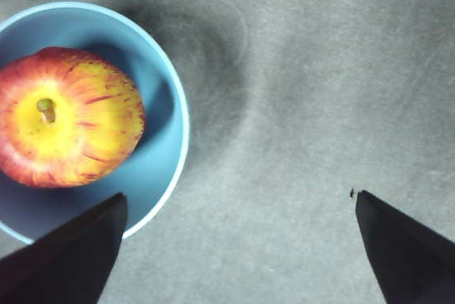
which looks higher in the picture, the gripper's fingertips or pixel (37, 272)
the gripper's fingertips
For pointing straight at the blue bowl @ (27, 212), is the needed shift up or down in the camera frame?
down
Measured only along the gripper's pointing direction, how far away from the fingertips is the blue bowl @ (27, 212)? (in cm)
5.4 cm
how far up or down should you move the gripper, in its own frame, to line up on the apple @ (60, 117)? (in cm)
up by 1.0 cm
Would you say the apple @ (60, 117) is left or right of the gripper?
left
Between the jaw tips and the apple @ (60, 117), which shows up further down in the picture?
the jaw tips
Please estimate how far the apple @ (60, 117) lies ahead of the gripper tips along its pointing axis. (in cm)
5.5 cm
